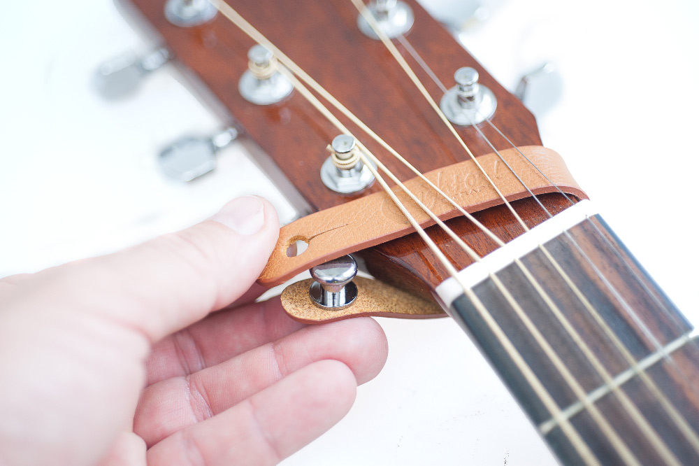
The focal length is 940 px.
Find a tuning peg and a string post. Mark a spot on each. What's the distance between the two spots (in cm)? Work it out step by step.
Tuning peg: at (194, 154), depth ≈ 26.8 cm
String post: at (263, 78), depth ≈ 26.5 cm
Gap across the image ≈ 2.9 cm
Depth gap = 26.8 − 26.5 = 0.3 cm
Total distance = √(gap across the image² + depth gap²) = √(2.9² + 0.3²) = 2.9 cm
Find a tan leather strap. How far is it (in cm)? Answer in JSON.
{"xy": [392, 224], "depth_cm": 23.3}
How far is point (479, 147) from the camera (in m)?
0.251
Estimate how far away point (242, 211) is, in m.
0.241
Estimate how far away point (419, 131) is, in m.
0.257
